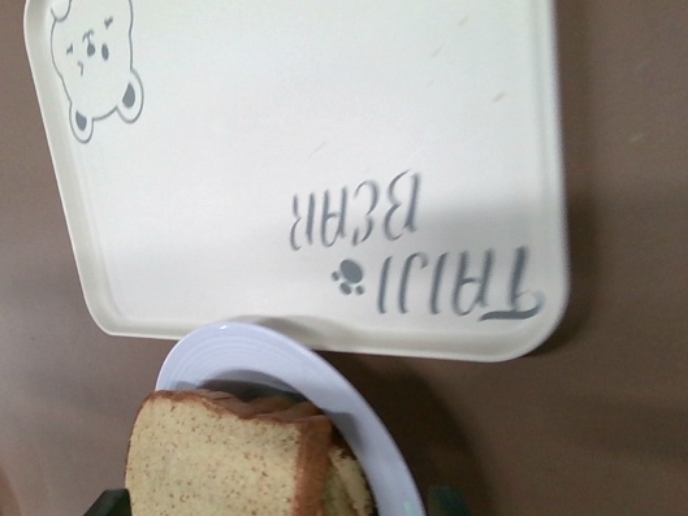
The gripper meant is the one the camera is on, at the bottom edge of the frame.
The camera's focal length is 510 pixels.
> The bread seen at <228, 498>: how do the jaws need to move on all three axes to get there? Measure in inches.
1.4 inches left; 2.0 inches down; 3.8 inches forward
